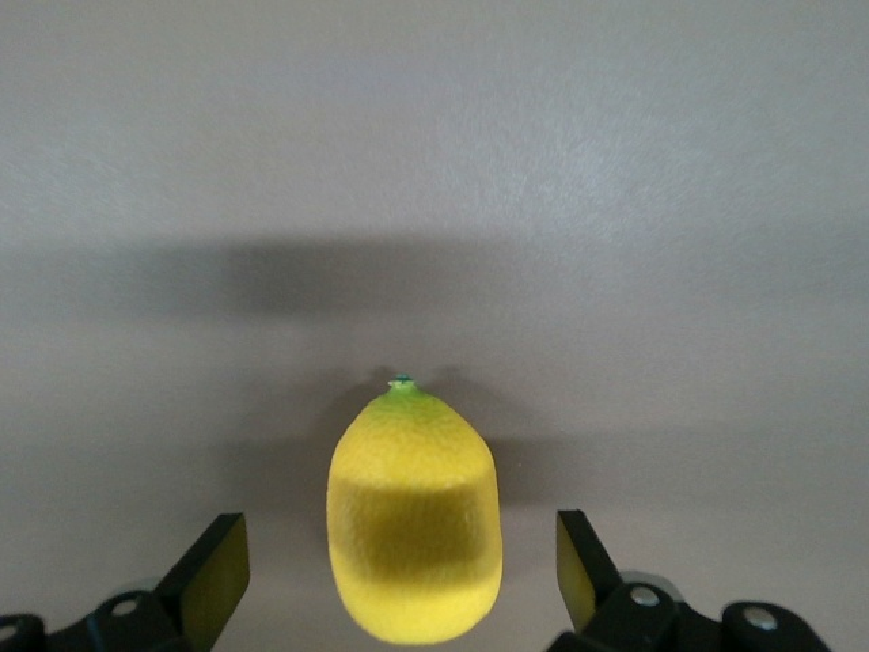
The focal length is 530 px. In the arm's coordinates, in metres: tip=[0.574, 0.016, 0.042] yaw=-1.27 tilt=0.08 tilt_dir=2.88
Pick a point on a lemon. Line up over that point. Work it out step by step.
Lemon: pixel (414, 516)
Where the gripper would land: (403, 519)
Offset right in the image: about 0.005 m
Offset up in the image: about 0.009 m
Image right, in the arm's axes = (cos(yaw), sin(yaw)) = (cos(-1.27), sin(-1.27)) = (0.296, -0.955)
Image up, in the arm's axes = (-sin(yaw), cos(yaw)) = (0.955, 0.296)
Move = offset right * image right + offset up * image up = 0.005 * (0.296, -0.955) + 0.009 * (0.955, 0.296) = (0.010, -0.002) m
Goal = tip + move = (0.574, 0.016) + (0.010, -0.002) = (0.584, 0.014) m
Distance to move = sqrt(0.010^2 + (-0.002)^2) = 0.010 m
Lined up before the move (within 0.02 m)? 0.010 < 0.02, so yes
